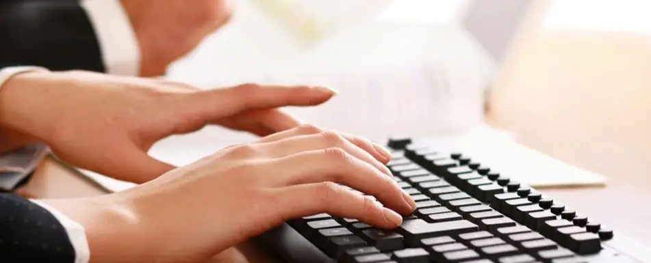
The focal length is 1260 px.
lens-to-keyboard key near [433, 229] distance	21.5 inches.
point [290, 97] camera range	27.6 inches.
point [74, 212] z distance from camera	21.5 inches.
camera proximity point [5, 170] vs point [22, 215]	Point [22, 215].
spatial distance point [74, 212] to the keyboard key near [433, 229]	6.1 inches.
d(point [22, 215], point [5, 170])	7.3 inches.
